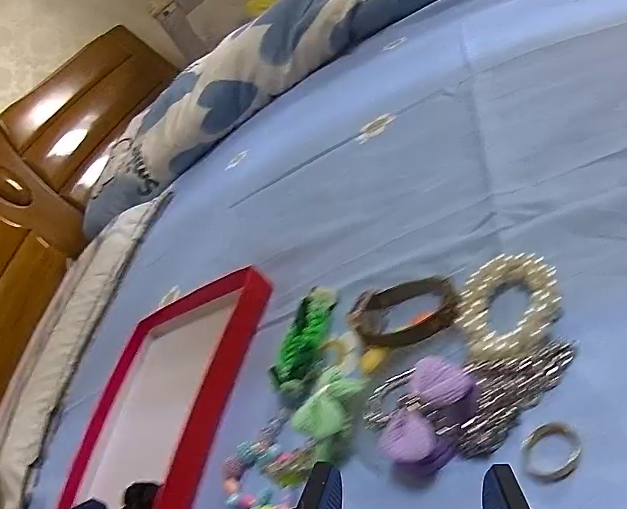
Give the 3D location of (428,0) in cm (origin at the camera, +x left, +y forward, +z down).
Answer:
(-17.9, 72.8, -48.3)

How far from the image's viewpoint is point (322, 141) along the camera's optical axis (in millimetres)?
560

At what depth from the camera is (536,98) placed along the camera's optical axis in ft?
1.082

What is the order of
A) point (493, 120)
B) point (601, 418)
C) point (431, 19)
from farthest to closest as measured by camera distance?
point (431, 19)
point (493, 120)
point (601, 418)

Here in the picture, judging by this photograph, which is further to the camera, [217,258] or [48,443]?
[48,443]

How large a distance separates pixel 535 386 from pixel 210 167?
81.0cm

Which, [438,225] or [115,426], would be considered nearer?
[438,225]

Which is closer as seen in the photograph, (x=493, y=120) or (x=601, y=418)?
(x=601, y=418)

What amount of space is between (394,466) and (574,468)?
0.084 meters

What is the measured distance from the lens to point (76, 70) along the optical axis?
1.395 metres

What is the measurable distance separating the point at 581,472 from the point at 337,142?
0.450 meters

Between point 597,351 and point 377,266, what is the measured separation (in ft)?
0.552

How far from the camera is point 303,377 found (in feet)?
0.853

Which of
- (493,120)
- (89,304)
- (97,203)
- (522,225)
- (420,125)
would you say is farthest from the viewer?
(97,203)

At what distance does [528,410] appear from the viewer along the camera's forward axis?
0.531 feet

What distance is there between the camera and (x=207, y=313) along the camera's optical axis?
0.442 metres

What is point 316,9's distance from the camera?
82.9cm

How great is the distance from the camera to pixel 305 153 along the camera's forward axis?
22.32 inches

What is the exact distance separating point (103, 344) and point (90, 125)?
40.09 inches

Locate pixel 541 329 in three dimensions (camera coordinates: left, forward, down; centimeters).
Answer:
(-10.1, 18.1, 3.1)

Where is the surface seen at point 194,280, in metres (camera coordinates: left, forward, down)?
(0.143, 0.533, 0.026)

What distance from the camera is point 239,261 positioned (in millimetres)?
478

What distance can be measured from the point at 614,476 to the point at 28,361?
39.48 inches
